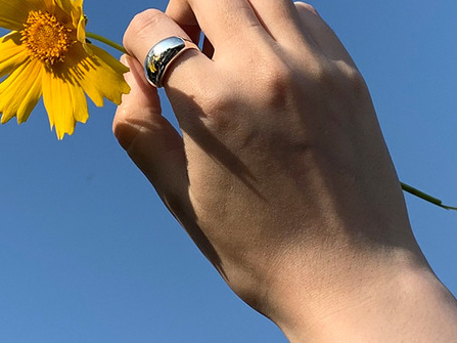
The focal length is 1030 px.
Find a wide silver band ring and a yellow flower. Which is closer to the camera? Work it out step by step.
Wide silver band ring: at (164, 57), depth ≈ 32.0 cm
Yellow flower: at (41, 51), depth ≈ 38.4 cm
Depths: 32.0 < 38.4
Answer: wide silver band ring
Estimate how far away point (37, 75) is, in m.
0.394
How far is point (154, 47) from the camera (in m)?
0.324
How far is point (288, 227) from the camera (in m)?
0.318
